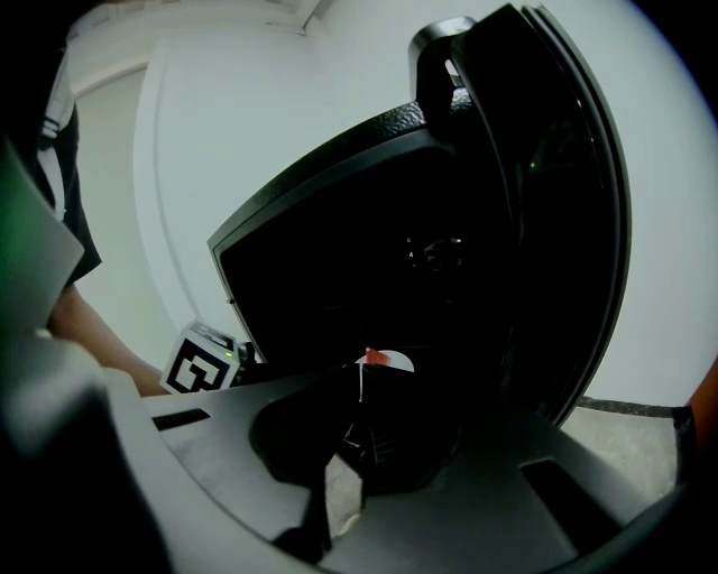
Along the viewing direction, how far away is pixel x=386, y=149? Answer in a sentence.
From the viewpoint of this photo, pixel x=386, y=149 is 8.8 centimeters away.
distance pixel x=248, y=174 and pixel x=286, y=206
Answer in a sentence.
The straight-line distance between pixel x=248, y=174 and pixel x=286, y=206 is 63.5 centimeters.
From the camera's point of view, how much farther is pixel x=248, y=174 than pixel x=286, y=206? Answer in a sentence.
The depth offset of pixel x=248, y=174 relative to pixel x=286, y=206 is 38.3 centimeters.
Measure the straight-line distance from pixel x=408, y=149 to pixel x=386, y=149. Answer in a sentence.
Pixel x=408, y=149 and pixel x=386, y=149 sit about 1.4 centimeters from each other.
